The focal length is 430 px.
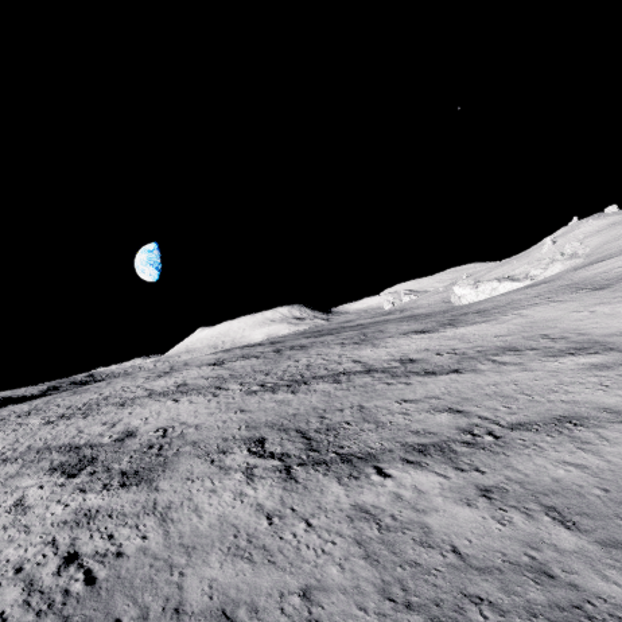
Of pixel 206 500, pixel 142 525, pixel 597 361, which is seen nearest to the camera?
pixel 142 525

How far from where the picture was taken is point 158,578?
13.5 metres

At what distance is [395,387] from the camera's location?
98.7ft

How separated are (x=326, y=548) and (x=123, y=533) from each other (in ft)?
28.5

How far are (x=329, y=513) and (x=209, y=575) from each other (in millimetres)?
4527

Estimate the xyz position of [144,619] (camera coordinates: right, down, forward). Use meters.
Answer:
(-4.60, 8.65, 11.76)

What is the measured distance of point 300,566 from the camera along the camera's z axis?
1277cm

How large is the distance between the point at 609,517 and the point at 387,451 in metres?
9.23

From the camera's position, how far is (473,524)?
13.2 meters

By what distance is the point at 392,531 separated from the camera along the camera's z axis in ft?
44.8

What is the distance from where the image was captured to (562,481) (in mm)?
14630

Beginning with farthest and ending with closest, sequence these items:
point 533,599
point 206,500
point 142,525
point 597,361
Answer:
point 597,361, point 206,500, point 142,525, point 533,599

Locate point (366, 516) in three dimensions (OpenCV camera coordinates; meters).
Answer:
(2.01, 7.35, 14.78)

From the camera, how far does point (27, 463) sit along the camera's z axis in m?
31.8

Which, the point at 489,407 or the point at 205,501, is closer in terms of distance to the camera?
the point at 205,501

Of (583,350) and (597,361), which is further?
(583,350)

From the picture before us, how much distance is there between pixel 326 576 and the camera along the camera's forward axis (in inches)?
476

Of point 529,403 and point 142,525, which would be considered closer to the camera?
point 142,525

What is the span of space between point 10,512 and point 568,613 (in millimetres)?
24912

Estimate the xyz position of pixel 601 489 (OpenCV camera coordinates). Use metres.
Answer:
(9.84, 6.09, 13.74)

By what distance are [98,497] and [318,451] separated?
10.9 m

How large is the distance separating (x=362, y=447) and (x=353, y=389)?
11047 millimetres

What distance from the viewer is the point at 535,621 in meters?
9.31
